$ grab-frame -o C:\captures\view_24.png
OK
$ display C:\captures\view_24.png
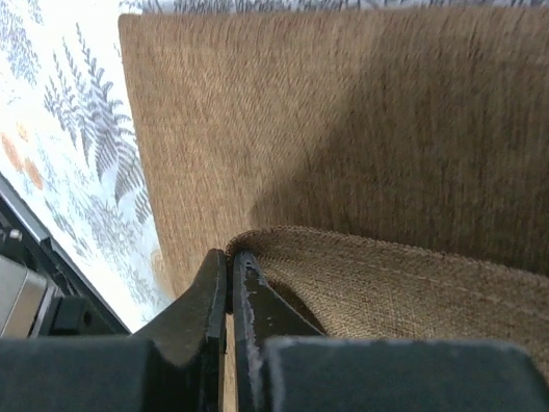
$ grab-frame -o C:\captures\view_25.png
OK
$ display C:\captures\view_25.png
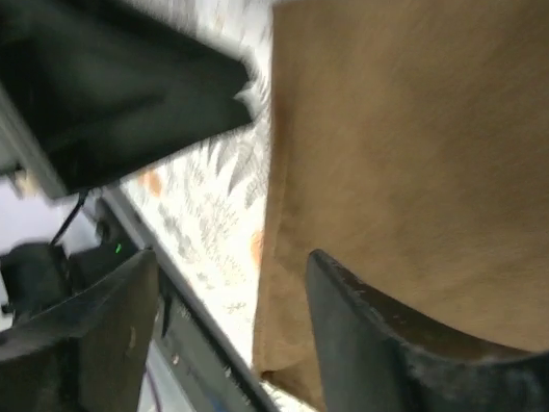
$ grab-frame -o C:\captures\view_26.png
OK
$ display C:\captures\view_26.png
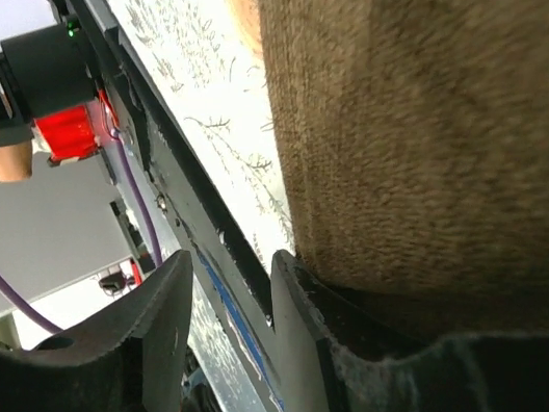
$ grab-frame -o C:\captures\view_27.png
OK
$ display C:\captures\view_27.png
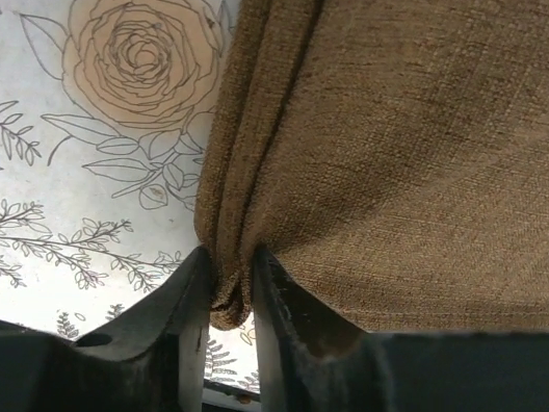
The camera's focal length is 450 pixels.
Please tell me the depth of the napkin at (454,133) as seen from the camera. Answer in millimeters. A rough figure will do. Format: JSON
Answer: {"result_mm": 127}
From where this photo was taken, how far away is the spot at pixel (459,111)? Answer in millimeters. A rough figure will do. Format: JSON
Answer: {"result_mm": 123}
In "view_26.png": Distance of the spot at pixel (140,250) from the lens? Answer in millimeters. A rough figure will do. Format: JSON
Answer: {"result_mm": 2170}
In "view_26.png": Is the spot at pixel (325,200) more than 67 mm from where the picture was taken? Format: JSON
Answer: {"result": true}
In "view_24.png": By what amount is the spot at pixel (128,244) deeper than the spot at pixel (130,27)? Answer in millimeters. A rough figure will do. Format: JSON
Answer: {"result_mm": 118}
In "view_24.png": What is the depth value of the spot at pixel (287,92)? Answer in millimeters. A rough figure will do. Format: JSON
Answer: {"result_mm": 120}
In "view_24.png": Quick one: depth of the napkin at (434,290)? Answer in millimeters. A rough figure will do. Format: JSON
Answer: {"result_mm": 107}
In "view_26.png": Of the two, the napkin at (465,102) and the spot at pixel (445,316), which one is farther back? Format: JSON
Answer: {"result": "spot at pixel (445,316)"}
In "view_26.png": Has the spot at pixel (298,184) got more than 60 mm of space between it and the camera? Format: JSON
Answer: {"result": true}
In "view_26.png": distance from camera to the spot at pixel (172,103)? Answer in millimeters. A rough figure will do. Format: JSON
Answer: {"result_mm": 214}
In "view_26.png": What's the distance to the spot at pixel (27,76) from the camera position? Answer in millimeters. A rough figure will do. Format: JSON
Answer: {"result_mm": 303}
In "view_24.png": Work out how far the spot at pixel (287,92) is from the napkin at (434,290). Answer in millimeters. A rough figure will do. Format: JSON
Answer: {"result_mm": 61}
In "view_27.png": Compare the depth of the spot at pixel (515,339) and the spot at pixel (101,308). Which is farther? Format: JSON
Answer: {"result": "spot at pixel (101,308)"}
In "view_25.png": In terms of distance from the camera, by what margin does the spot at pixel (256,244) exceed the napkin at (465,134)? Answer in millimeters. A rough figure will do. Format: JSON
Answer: {"result_mm": 149}
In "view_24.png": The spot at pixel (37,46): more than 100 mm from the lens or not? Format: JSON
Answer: {"result": true}
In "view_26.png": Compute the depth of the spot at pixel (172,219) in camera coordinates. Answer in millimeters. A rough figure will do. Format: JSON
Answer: {"result_mm": 329}
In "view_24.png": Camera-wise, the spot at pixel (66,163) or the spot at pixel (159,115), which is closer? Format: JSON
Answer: {"result": "spot at pixel (159,115)"}
